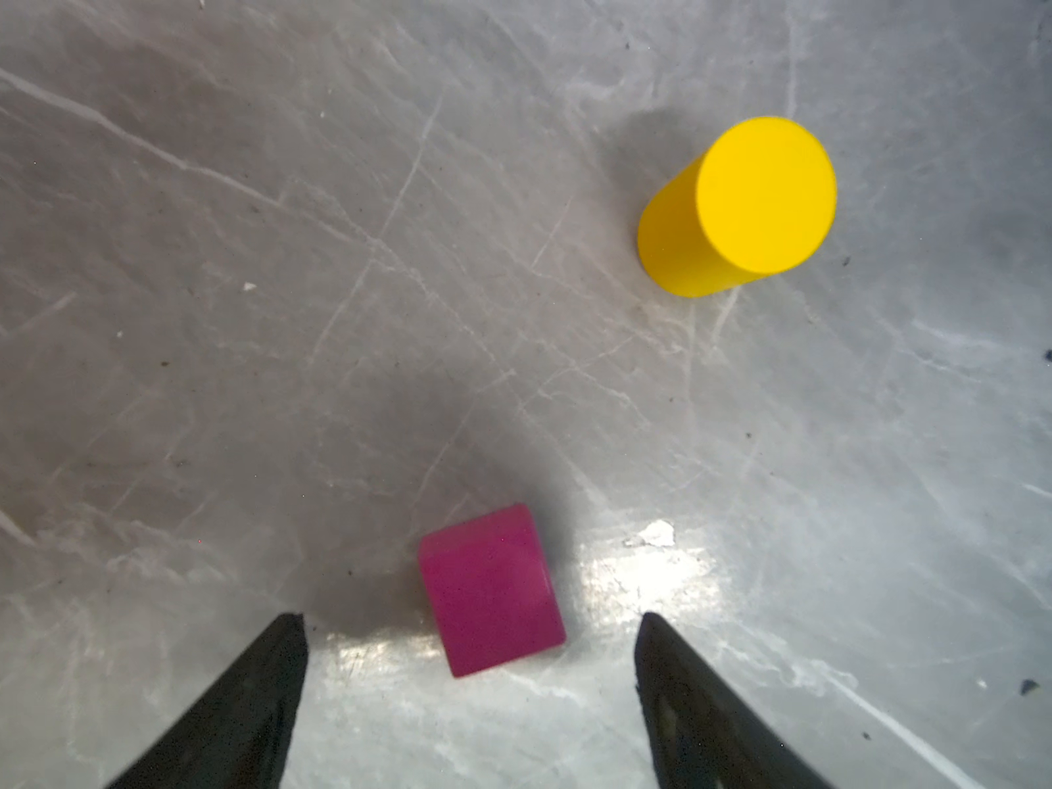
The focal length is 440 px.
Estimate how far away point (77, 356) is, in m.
0.118
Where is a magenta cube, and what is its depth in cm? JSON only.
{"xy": [490, 590], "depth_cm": 10.8}
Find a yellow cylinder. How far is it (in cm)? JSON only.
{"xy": [737, 204], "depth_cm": 9.1}
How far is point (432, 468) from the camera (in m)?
0.121
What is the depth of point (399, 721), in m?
0.123
